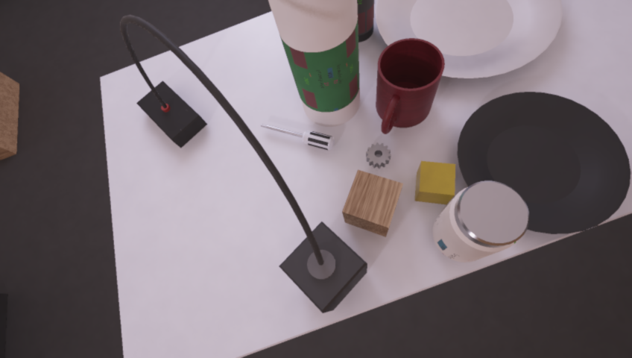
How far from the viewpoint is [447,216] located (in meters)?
0.324

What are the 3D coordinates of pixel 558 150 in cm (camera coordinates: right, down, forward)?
(31.3, -3.7, 41.2)

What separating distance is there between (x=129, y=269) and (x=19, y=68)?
1.929 meters

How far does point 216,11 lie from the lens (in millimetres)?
1617

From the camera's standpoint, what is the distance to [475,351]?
37.20 inches

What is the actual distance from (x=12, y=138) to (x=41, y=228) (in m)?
0.507

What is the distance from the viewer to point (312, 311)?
391mm

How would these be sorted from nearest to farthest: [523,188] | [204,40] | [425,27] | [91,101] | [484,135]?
[523,188]
[484,135]
[425,27]
[204,40]
[91,101]

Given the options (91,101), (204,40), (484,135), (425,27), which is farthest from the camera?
(91,101)

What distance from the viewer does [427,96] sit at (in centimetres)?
39.8

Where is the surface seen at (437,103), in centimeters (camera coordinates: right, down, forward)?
(17.7, -11.0, 46.6)

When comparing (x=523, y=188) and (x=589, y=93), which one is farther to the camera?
(x=589, y=93)

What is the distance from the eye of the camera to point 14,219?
1.349 m

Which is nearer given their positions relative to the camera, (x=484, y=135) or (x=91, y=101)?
(x=484, y=135)

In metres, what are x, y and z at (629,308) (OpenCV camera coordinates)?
(0.909, 0.375, 0.928)

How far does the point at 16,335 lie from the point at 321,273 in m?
1.487

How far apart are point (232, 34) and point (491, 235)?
523mm

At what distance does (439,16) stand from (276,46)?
272 mm

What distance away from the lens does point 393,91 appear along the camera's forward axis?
39.1cm

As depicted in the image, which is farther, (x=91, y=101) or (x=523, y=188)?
(x=91, y=101)

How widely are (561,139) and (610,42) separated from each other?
0.182 m

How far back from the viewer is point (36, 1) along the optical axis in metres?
1.865

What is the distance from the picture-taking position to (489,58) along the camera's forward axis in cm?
46.9
